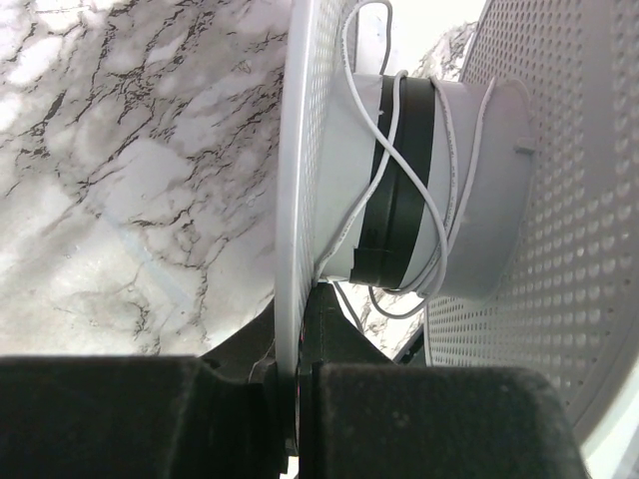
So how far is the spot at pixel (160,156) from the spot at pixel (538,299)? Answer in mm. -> 164 mm
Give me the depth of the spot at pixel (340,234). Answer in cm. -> 12.2 cm
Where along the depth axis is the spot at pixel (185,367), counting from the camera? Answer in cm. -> 3.6 cm
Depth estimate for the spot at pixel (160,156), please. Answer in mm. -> 182 mm
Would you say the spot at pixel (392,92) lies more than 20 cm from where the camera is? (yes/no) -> no
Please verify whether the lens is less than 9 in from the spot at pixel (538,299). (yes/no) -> yes
